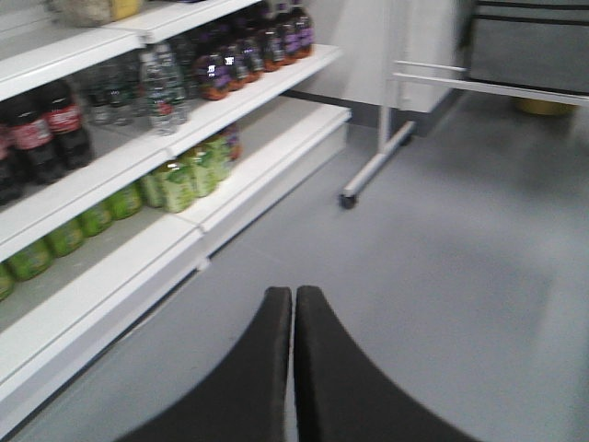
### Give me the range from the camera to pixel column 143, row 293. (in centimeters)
112.4 centimeters

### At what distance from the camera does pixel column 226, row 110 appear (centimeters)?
138.6 centimeters

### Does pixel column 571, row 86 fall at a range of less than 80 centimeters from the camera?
No

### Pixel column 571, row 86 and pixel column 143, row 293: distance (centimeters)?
130.5 centimeters

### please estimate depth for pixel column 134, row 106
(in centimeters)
137.3 centimeters

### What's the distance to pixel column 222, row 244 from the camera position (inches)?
53.5 inches

